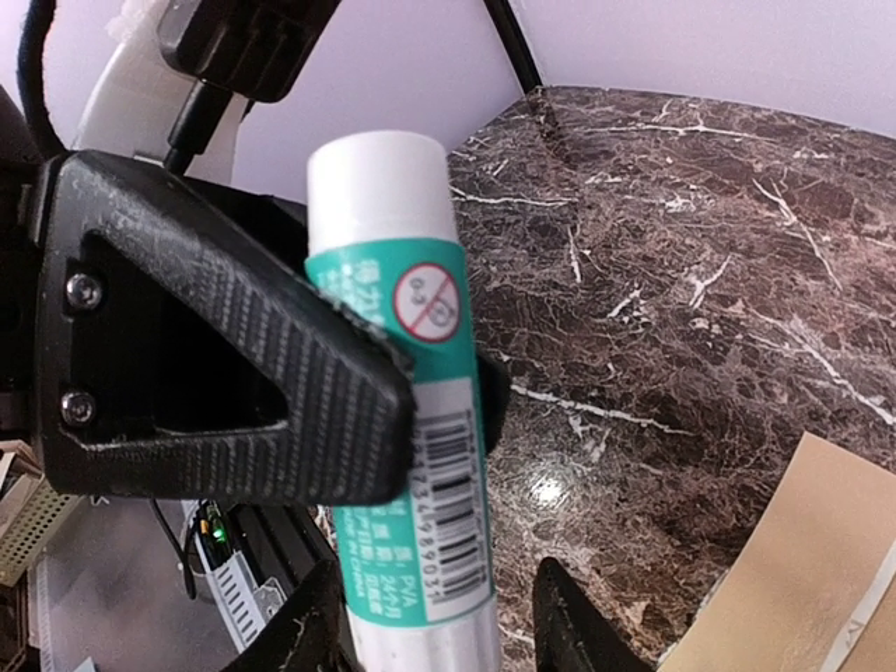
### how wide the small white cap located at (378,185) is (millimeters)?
roughly 20 millimeters

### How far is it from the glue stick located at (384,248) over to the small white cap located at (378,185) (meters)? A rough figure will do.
roughly 0.01 meters

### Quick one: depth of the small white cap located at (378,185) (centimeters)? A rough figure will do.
roughly 6 centimeters

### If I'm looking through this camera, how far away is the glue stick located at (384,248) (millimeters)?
roughly 59 millimeters

